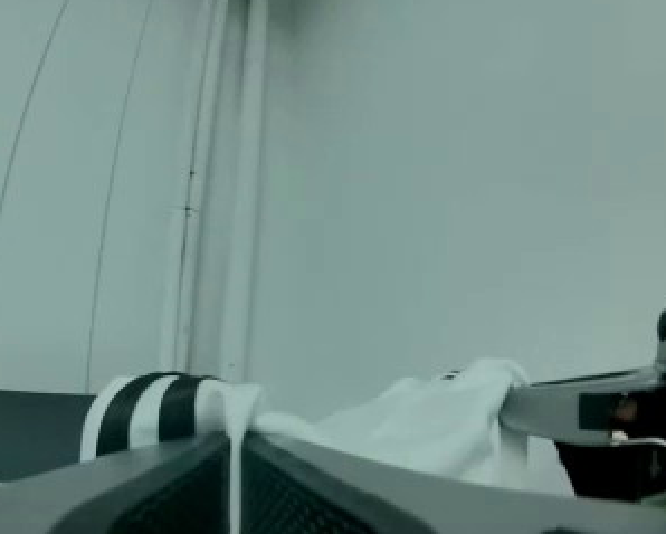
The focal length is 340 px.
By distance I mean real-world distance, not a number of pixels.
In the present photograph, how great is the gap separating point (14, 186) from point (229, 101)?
0.83 meters

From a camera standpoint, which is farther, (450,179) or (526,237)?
(450,179)

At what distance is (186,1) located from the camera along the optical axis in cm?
106.8

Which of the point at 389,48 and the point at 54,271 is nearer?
the point at 54,271

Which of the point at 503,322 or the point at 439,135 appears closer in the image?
the point at 503,322

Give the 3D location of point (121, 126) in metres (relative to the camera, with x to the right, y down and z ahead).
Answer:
(-0.639, -0.457, 0.869)

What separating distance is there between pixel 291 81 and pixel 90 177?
1.00m

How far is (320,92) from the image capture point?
4.221 feet

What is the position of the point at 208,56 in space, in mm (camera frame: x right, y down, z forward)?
(-413, -778, 1053)

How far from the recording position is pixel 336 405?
1.03m

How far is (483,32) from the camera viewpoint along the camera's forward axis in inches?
32.24

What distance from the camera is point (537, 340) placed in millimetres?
684

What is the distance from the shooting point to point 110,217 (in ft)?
2.73

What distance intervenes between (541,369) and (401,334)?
35.7 centimetres

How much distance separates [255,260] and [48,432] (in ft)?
2.77

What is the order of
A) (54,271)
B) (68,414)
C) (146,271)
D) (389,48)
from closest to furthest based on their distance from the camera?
1. (68,414)
2. (54,271)
3. (146,271)
4. (389,48)

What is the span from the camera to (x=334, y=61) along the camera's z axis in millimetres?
1246

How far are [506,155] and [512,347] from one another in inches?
16.90

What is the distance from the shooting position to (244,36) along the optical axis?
1269mm

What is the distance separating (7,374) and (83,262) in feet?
1.24

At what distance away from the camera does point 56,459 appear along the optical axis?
22.14 inches

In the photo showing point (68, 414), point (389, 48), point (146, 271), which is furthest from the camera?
point (389, 48)

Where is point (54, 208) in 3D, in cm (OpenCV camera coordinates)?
(-75.4, -16.9, 71.4)
